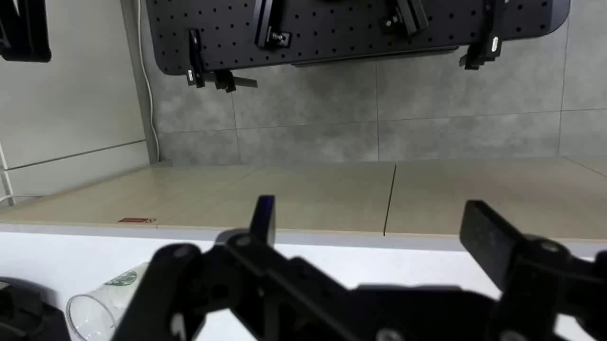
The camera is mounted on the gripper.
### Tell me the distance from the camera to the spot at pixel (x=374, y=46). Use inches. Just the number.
21.9

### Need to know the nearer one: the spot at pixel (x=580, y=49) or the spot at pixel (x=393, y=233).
spot at pixel (x=393, y=233)

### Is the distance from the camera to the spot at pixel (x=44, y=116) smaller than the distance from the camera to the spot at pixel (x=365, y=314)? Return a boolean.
false

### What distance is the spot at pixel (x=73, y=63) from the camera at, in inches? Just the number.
50.1

